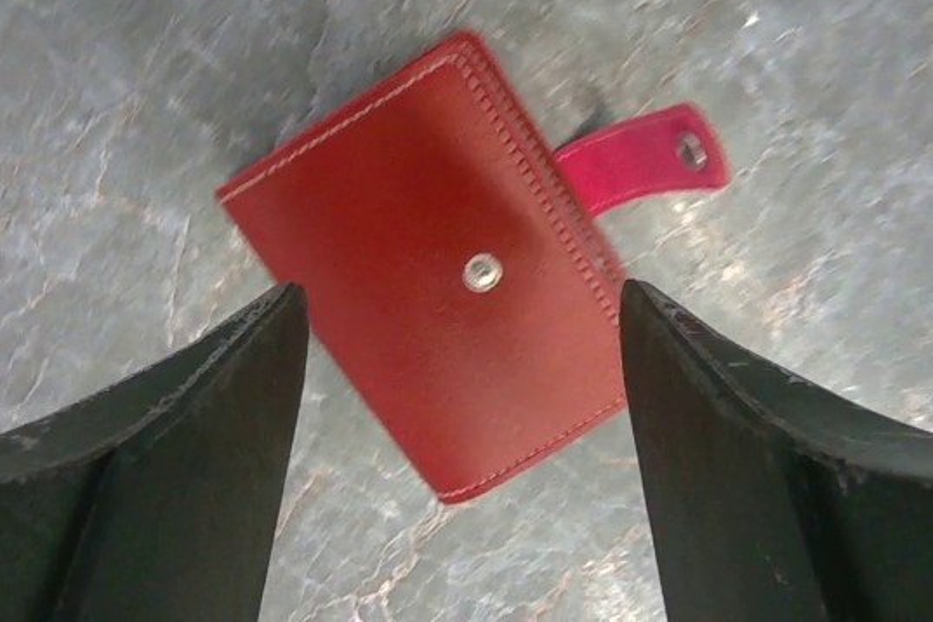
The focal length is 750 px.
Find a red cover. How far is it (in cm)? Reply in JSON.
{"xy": [414, 186], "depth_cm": 18.2}
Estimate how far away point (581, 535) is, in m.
0.229
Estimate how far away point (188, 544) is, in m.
0.085
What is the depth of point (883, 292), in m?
0.223
